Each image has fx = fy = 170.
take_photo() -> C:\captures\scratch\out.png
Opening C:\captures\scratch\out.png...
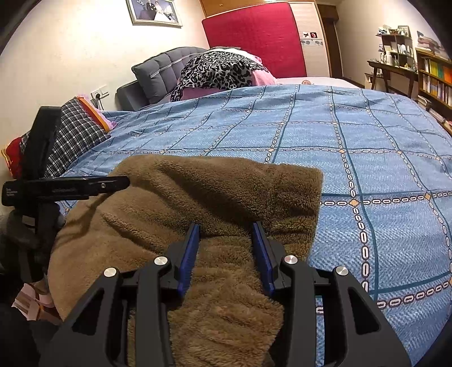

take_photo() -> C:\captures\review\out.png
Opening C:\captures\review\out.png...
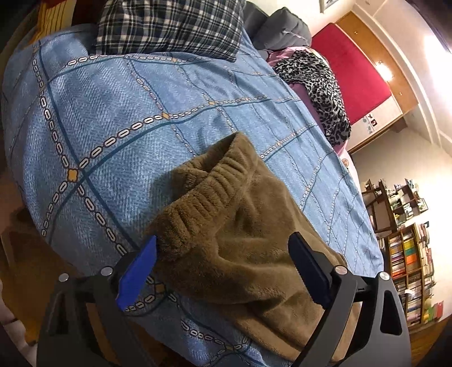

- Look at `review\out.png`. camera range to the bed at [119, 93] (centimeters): 14.3
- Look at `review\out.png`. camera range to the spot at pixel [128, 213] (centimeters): 12.8
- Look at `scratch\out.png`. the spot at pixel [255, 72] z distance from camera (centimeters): 92.2
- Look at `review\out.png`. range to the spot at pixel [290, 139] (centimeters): 43.9
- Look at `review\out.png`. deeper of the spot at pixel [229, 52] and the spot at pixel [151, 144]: spot at pixel [229, 52]
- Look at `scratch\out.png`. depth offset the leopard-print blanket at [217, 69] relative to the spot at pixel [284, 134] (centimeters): 61.2
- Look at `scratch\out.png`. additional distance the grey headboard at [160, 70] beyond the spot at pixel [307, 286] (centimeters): 124.1
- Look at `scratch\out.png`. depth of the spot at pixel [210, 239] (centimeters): 12.3
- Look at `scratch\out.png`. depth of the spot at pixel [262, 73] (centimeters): 96.9
